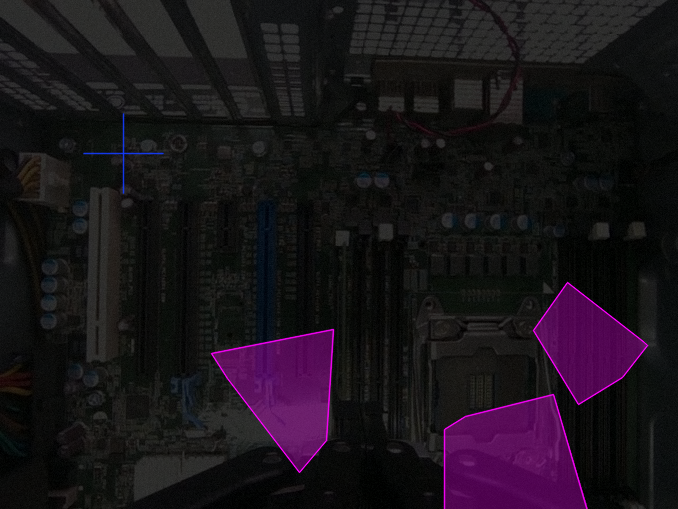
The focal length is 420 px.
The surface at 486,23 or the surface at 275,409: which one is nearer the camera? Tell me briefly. Should be the surface at 486,23.
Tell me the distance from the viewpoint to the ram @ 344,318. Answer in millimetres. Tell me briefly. I'd estimate 222 millimetres.
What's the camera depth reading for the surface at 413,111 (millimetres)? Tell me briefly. Somewhere near 214 millimetres.
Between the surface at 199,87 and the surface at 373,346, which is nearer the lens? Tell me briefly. It looks like the surface at 199,87 is nearer.
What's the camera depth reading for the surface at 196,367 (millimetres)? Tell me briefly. Estimated at 218 millimetres.
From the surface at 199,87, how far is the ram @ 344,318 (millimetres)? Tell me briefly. Best guess: 131 millimetres.
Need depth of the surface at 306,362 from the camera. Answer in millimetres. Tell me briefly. The surface at 306,362 sits about 219 millimetres away.
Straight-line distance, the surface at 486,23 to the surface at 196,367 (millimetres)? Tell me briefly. The distance is about 208 millimetres.
